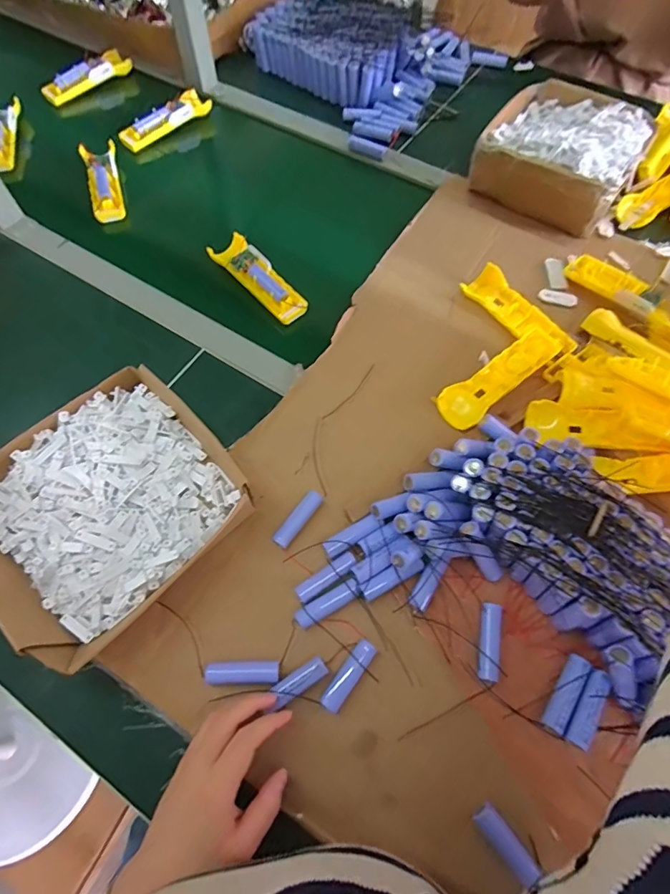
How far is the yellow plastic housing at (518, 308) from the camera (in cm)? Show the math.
Opposite edges: (483, 268), (569, 352)
Real span ≈ 15.6 cm
Apparent span = √((569 - 483)² + (352 - 268)²) = 120 px
Focal length ≈ 470 px
Depth = focal length × real span / apparent span = 470 × 15.6 / 120 = 61.1 cm
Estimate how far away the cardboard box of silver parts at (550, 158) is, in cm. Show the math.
Opposite edges: (484, 129), (625, 187)
Real span ≈ 22.9 cm
Apparent span = √((625 - 484)² + (187 - 129)²) = 152 px
Depth = focal length × real span / apparent span = 470 × 22.9 / 152 = 70.8 cm
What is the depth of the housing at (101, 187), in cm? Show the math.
Opposite edges: (108, 139), (122, 221)
Real span ≈ 13.0 cm
Apparent span = √((122 - 108)² + (221 - 139)²) = 83 px
Depth = focal length × real span / apparent span = 470 × 13.0 / 83 = 73.6 cm
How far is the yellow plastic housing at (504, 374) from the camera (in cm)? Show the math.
Opposite edges: (443, 420), (545, 333)
Real span ≈ 16.0 cm
Apparent span = √((545 - 443)² + (420 - 333)²) = 134 px
Depth = focal length × real span / apparent span = 470 × 16.0 / 134 = 56.1 cm
